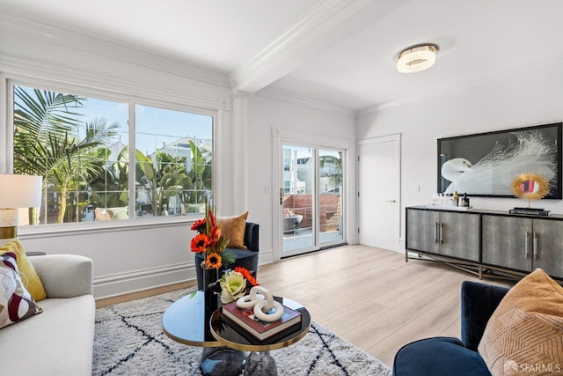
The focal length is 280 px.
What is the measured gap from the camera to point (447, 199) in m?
3.96

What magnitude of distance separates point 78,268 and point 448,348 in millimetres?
2159

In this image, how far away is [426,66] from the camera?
2939 millimetres

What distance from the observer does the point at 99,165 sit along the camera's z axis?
2889 millimetres

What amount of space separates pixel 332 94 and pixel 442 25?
6.54 feet

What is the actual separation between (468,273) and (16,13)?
549 centimetres

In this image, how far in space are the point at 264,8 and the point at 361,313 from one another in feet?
9.03

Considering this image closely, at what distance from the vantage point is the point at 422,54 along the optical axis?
2.80m

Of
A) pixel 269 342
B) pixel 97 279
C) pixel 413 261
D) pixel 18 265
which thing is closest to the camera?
pixel 269 342

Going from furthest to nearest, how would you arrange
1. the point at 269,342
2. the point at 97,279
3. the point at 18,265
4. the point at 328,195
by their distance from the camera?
the point at 328,195, the point at 97,279, the point at 18,265, the point at 269,342

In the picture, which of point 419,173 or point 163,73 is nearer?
point 163,73

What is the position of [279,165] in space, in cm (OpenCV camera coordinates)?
(-3, -34, 427)

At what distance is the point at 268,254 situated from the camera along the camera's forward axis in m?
4.11

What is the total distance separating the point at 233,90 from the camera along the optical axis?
361 centimetres

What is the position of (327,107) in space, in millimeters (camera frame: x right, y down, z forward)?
(812, -1407, 4836)

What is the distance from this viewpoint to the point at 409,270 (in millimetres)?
3682

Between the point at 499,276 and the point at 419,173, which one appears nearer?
the point at 499,276

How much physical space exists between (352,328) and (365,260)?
6.98 feet

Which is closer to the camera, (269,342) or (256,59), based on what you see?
(269,342)

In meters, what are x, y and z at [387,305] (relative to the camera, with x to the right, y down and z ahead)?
(1.01, 1.12, 2.63)

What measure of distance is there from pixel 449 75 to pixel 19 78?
472cm

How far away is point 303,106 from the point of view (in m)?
4.56

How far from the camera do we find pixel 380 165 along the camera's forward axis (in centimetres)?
495
